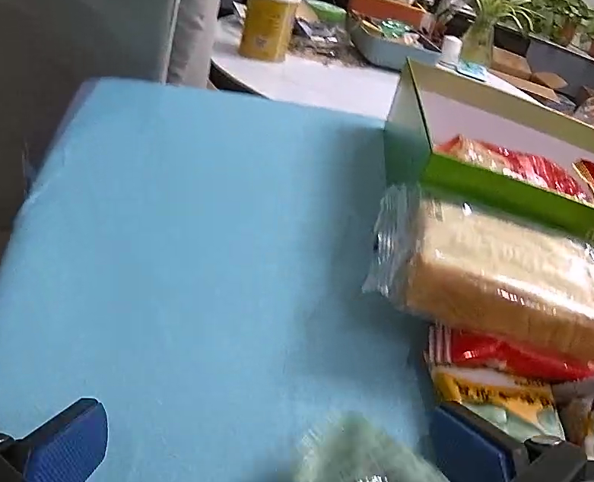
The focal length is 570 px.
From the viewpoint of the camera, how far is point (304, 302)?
0.27 meters

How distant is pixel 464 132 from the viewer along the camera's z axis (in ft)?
1.59

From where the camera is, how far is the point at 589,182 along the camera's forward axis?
363 millimetres

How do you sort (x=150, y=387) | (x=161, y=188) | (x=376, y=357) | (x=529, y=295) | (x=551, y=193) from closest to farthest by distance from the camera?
(x=150, y=387) < (x=529, y=295) < (x=376, y=357) < (x=551, y=193) < (x=161, y=188)

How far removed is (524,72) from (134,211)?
2462mm

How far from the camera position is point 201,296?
26.0 centimetres

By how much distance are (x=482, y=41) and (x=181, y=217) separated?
1156mm

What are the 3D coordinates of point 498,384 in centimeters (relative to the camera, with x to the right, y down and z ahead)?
(9.0, 6.2, 23.7)

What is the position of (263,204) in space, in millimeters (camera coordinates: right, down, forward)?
(-20, -22, 340)

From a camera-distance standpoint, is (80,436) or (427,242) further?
(427,242)

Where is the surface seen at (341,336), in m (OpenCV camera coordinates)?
(0.021, 0.044, 0.261)

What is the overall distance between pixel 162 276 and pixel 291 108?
0.26 meters

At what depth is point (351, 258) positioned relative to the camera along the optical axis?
31.4 centimetres

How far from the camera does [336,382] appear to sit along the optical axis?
236mm

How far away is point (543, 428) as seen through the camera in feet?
0.70

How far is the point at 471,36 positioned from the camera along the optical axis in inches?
48.95

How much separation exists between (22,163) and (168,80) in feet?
0.63

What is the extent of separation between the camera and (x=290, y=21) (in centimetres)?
89.7

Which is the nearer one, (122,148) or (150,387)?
(150,387)

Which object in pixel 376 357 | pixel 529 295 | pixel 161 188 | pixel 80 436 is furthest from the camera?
pixel 161 188

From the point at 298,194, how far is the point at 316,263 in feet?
0.23

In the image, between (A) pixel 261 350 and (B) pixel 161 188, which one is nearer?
(A) pixel 261 350

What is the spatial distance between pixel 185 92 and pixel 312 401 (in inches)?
12.42
